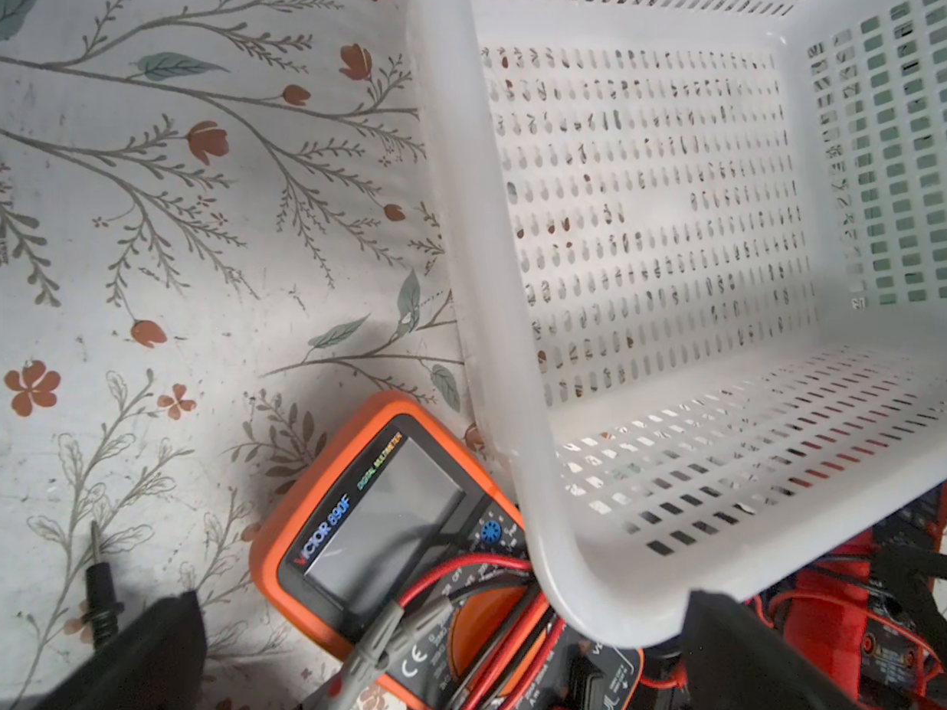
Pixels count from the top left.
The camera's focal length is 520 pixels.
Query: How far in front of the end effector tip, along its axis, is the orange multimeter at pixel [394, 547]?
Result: About 6.9 cm, forward only.
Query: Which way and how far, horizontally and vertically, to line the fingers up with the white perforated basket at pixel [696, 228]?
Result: Slide 15.3 cm to the right and 0.1 cm up.
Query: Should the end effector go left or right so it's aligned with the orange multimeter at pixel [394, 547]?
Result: My answer: left.
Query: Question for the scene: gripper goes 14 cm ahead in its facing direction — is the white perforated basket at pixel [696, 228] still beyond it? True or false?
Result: True.
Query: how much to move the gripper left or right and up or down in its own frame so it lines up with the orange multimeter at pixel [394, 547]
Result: The in-plane displacement from the gripper axis to the orange multimeter at pixel [394, 547] amounts to 1.5 cm to the left and 6.0 cm down.
